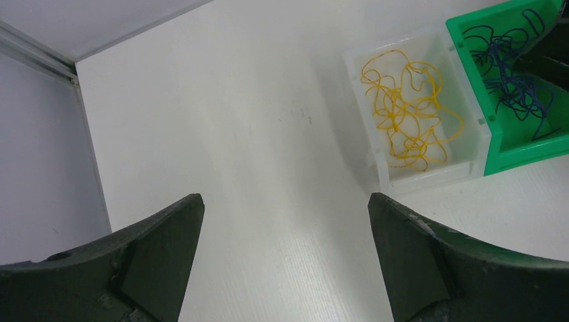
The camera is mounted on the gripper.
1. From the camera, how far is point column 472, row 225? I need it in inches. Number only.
14.1
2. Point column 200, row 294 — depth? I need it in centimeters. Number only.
39.3
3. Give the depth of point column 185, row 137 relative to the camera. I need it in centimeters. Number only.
43.8
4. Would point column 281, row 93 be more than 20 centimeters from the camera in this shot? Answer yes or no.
yes
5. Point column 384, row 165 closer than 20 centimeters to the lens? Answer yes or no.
no
